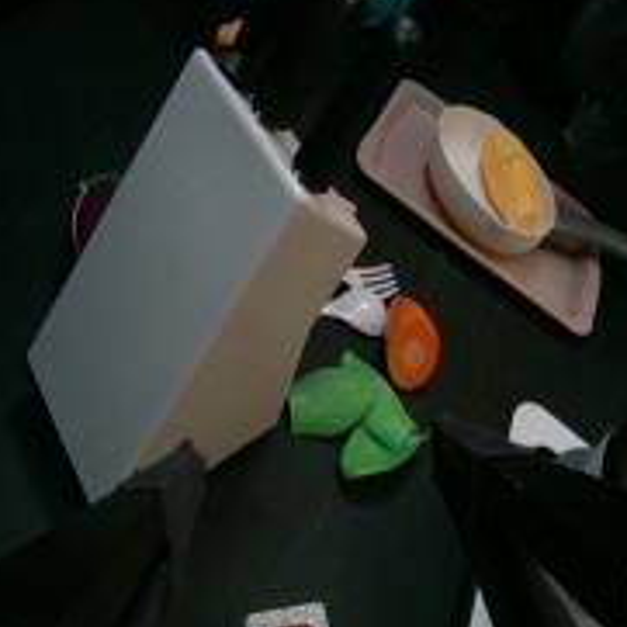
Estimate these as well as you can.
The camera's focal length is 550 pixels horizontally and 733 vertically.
Input: Is the distance from the camera to the spot at (462, 400) greater than the distance to the spot at (157, 424)?
Output: Yes
Input: Is the camera closer to the spot at (15, 296) than to the spot at (569, 410)?
Output: Yes
Input: The spot at (157, 424) is how far from the spot at (327, 355), in centimetres?
Output: 14.5
Input: So how far away from us is the spot at (327, 355) in this picture, in centimetres?
Output: 34.1
Input: The spot at (50, 271) is how far from the camera, in centimetres?
Output: 30.5
Input: How far off is the spot at (420, 133) from whoever took this picture, in centimetres?
Output: 50.9
